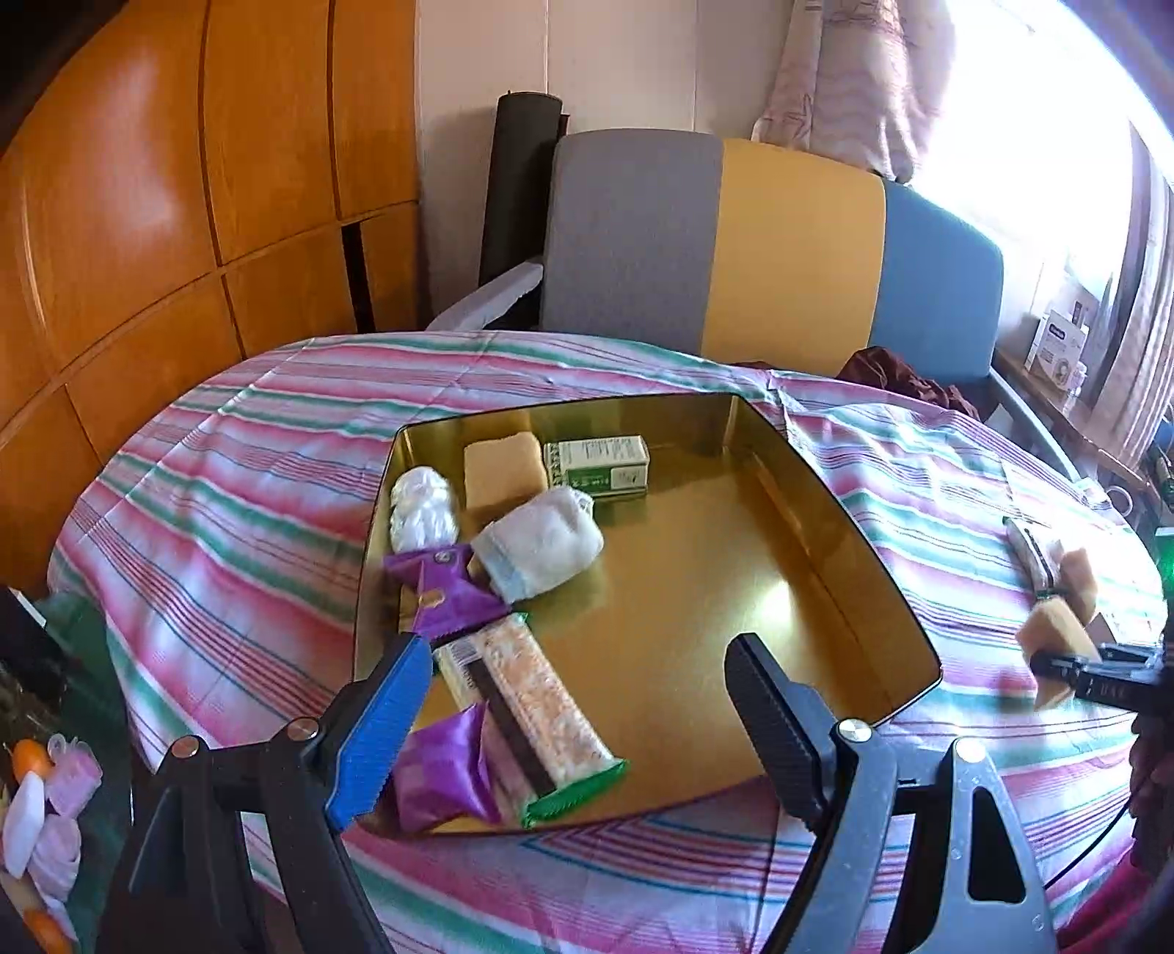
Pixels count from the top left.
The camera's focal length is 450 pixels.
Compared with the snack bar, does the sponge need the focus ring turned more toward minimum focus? no
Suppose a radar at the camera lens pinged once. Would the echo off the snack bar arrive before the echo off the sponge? yes
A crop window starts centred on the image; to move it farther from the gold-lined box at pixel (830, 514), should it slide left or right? left
